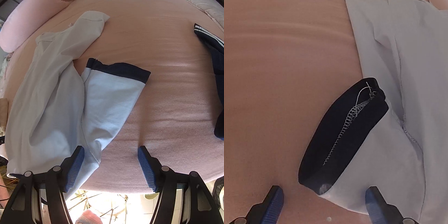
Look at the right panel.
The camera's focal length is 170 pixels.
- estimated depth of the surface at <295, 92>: 13.2 cm
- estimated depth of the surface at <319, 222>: 11.0 cm
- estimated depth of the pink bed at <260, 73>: 12.6 cm
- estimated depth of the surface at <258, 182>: 10.3 cm
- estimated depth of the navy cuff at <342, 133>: 12.4 cm
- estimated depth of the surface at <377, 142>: 12.5 cm
